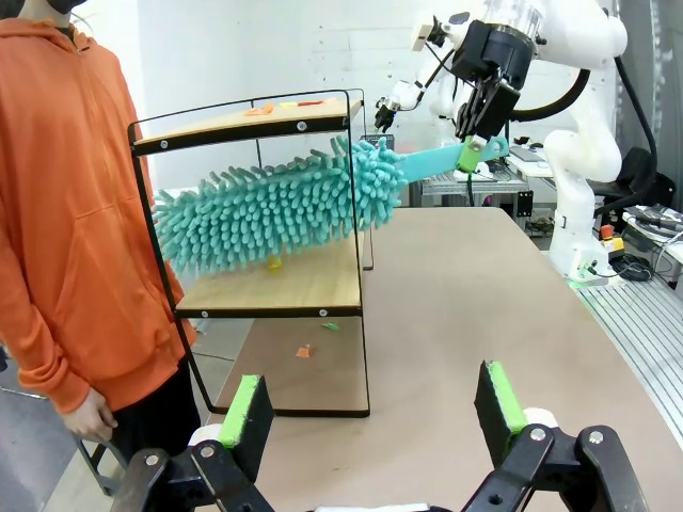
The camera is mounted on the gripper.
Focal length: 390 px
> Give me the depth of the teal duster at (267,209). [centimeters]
38.8cm
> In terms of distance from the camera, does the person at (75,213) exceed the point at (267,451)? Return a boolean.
true
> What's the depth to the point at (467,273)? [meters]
0.752m
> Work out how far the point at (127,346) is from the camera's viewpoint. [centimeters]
56.3cm
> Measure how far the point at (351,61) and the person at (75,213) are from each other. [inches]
132.0in
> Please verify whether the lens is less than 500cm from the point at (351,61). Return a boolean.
true
